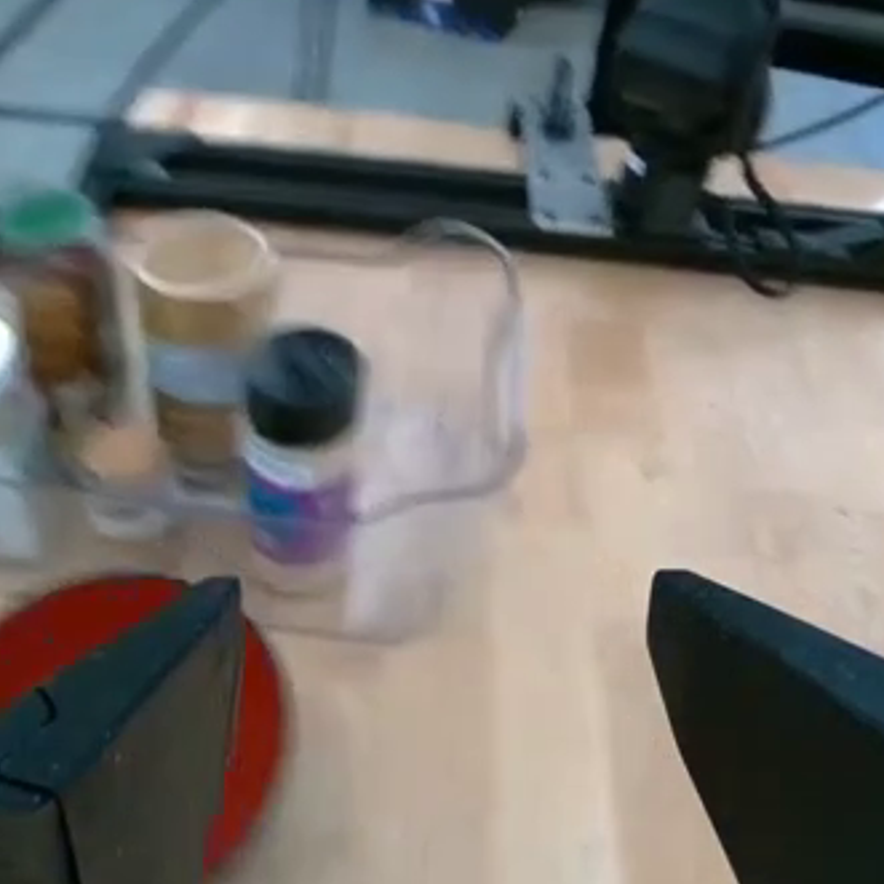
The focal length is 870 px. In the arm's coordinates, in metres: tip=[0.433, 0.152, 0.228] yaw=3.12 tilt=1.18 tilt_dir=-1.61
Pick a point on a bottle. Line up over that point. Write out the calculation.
Bottle: pixel (308, 364)
Spot straight below the gripper: below the image
Offset right in the image ~ -0.025 m
Offset up in the image ~ 0.182 m
Image right, in the arm's axes = (cos(yaw), sin(yaw)) = (cos(3.12), sin(3.12)) = (-1.000, 0.022)
Image up, in the arm's axes = (-sin(yaw), cos(yaw)) = (-0.022, -1.000)
Move = offset right * image right + offset up * image up = -0.025 * (-1.000, 0.022) + 0.182 * (-0.022, -1.000) = (0.021, -0.183) m
Target = tip + move = (0.433, 0.152) + (0.021, -0.183) = (0.454, -0.031) m
Distance to move = sqrt(0.021**2 + (-0.183)**2) = 0.184 m
Lined up before moving (within 0.02 m)? 0.184 >= 0.02, so no
